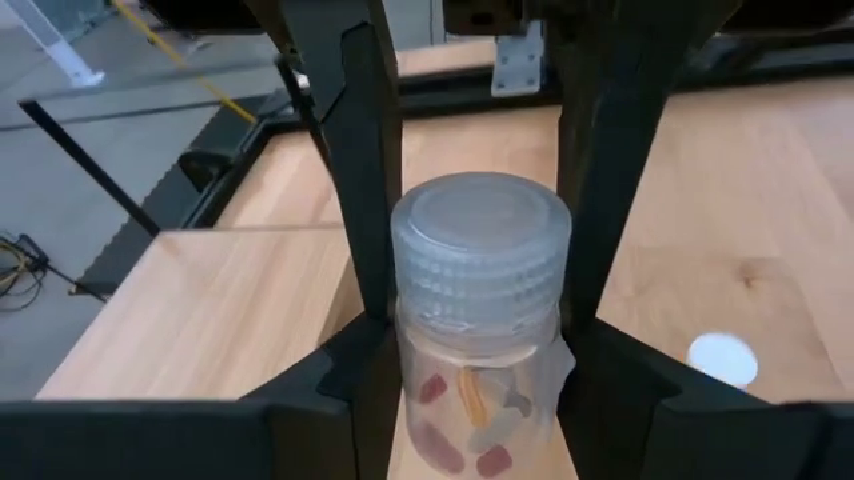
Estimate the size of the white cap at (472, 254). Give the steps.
Real size ≈ 3.0 cm
Opposite edges: (394, 254), (566, 254)
Size in the image = 566 - 394 = 172 px
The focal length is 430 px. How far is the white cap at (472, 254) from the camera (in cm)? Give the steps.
Distance = focal length · real size / size in the image = 430 · 3.0 / 172 = 7.5 cm
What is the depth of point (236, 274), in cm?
32.3
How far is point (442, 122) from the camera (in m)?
0.47
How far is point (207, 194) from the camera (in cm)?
45.6
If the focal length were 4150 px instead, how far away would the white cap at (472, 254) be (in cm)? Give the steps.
Distance = focal length · real size / size in the image = 4150 · 3.0 / 172 = 72.4 cm
